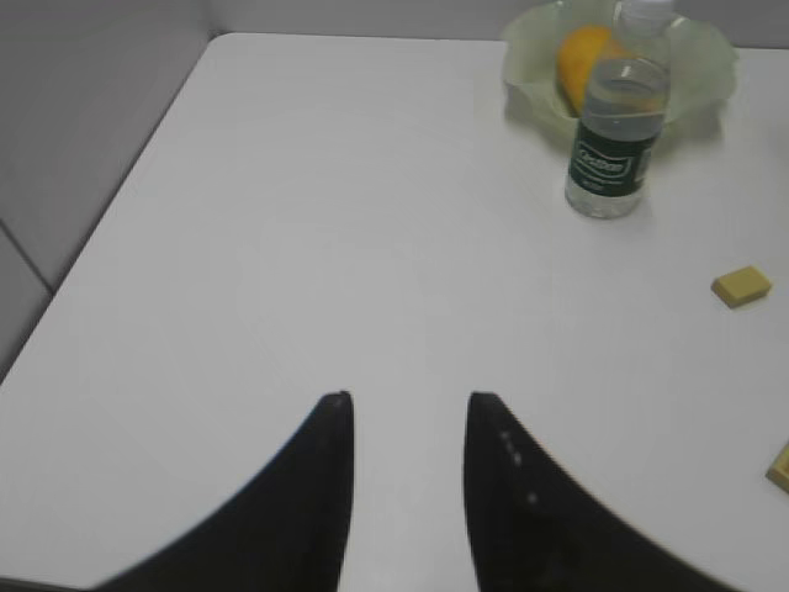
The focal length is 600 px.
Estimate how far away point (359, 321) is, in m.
0.428
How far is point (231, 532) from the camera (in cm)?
7.2
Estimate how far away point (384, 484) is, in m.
0.350
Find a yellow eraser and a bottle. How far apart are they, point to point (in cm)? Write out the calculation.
Yellow eraser: pixel (746, 284), depth ≈ 42.3 cm
Bottle: pixel (620, 123), depth ≈ 42.5 cm
Offset across the image ≈ 14.1 cm
Depth offset = 42.5 - 42.3 = 0.2 cm
Distance = √(offset across the image² + depth offset²) = √(14.1² + 0.2²) = 14.1 cm
